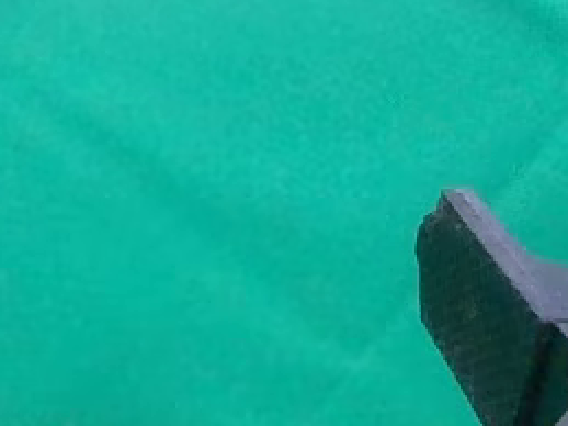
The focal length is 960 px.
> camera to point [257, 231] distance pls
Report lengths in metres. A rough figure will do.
0.50
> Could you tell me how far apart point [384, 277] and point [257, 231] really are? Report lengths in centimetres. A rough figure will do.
7
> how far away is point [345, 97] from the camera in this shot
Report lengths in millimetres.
553
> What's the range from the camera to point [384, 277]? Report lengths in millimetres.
512
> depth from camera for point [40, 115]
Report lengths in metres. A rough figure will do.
0.49
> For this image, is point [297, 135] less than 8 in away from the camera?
No
